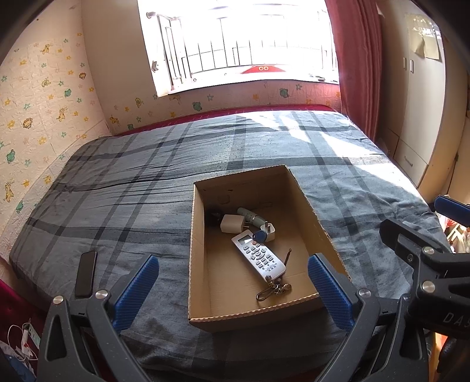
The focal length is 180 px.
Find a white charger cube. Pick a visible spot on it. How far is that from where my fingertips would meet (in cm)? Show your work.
Where the fingertips would meet: at (231, 251), depth ≈ 13.1 cm
White charger cube: at (231, 224), depth ≈ 41.0 cm
Ahead = object depth − fingertip depth = 41.0 − 13.1 = 27.9 cm
Right of the fingertips ≈ -0.1 cm
Down from the fingertips ≈ 1.1 cm
Straight-line distance = √(ahead² + right² + down²) = √(27.9² + (-0.1)² + 1.1²) = 27.9 cm
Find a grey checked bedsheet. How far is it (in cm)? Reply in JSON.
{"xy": [132, 182], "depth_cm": 66.8}
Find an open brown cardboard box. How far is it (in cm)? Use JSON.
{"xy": [197, 259], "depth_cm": 27.9}
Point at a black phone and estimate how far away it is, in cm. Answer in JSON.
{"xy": [86, 274], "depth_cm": 35.8}
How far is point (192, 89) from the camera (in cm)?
119.9
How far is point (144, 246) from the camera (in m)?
0.423
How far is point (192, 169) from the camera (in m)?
0.657
